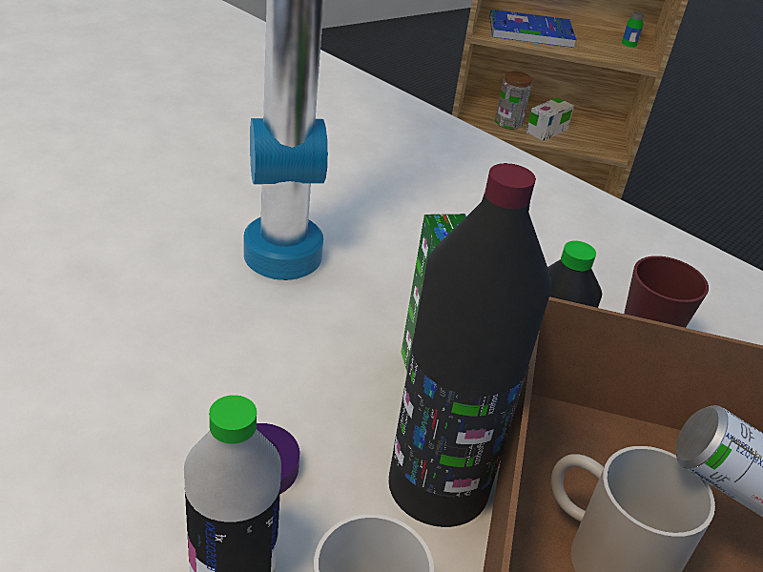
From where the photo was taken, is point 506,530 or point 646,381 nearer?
point 506,530

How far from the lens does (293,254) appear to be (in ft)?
2.966

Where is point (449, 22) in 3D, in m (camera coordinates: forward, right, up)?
(3.824, 0.312, 1.205)

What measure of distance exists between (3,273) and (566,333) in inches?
22.88

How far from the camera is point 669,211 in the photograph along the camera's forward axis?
8.917 feet

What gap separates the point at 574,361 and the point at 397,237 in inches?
12.07

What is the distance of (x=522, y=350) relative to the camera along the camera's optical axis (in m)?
0.581

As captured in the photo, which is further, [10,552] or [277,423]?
[277,423]

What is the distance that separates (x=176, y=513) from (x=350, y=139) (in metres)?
0.658

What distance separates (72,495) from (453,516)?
12.18 inches

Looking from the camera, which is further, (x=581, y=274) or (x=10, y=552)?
(x=581, y=274)

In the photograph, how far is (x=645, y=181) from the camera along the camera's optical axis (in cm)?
285.5

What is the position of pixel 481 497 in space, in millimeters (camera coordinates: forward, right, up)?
(684, 81, -173)

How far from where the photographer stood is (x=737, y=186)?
2900 mm

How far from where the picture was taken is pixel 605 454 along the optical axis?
2.525 ft

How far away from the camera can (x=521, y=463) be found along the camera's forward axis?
1.958 ft

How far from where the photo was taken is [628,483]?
0.676 meters

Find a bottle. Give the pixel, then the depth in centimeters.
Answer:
(233, 493), 53.9 centimeters
